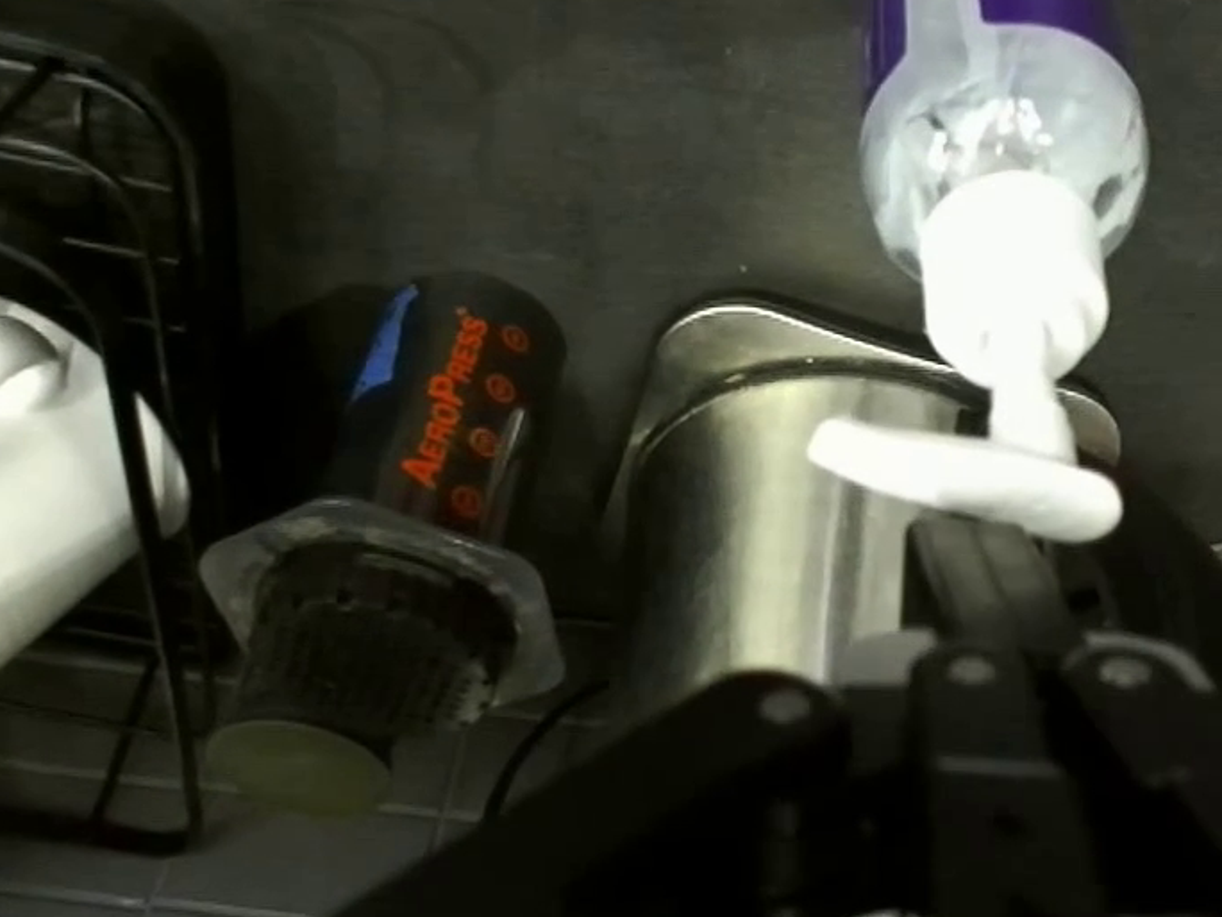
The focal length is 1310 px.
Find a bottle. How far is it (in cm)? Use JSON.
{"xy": [1003, 151], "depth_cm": 20.0}
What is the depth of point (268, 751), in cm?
41.0
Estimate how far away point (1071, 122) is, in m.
0.20
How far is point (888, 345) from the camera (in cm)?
42.6
